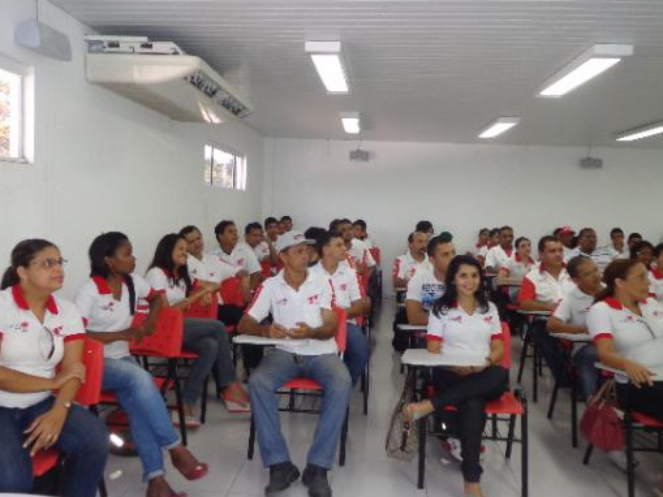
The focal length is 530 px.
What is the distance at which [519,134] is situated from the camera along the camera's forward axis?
8227mm

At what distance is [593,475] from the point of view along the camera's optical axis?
10.2 feet

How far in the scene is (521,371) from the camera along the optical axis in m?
4.85

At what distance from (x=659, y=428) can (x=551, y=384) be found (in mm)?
2086

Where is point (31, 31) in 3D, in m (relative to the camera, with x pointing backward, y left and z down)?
(-2.85, 1.63, -1.18)

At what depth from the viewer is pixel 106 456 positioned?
2.26 m

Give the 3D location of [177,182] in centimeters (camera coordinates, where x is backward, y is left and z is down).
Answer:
(-544, 158, -68)

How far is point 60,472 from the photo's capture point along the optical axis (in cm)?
226

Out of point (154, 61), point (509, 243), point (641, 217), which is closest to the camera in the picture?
point (154, 61)

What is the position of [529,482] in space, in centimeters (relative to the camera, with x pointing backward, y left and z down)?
(-302, -111, 131)

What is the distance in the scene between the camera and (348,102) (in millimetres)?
6152

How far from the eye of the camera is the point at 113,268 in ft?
10.2

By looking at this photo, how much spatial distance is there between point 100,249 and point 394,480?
212 centimetres

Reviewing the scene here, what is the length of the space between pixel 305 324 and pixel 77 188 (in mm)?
1818

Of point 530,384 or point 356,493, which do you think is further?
point 530,384

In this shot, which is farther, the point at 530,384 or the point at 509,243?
the point at 509,243

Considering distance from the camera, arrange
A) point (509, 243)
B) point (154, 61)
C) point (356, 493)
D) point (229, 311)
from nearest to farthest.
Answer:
point (356, 493) < point (154, 61) < point (229, 311) < point (509, 243)

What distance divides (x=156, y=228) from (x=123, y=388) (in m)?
2.53

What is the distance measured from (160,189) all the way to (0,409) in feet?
10.2

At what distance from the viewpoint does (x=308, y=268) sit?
11.8 ft

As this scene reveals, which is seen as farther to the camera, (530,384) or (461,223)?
(461,223)

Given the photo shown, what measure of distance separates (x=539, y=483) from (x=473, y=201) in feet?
23.0

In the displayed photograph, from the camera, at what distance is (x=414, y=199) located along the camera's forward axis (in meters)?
9.56
